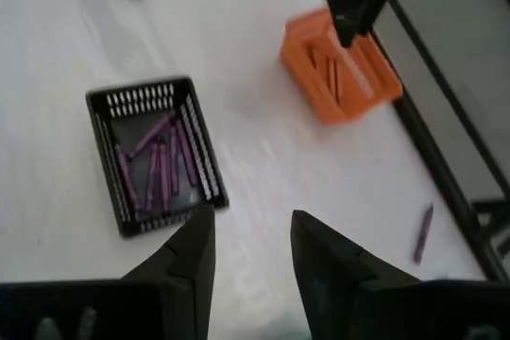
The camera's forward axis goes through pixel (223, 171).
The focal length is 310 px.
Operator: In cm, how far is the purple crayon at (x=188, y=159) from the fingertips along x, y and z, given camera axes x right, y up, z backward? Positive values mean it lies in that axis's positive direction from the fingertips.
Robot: (-5.4, 3.2, -25.8)
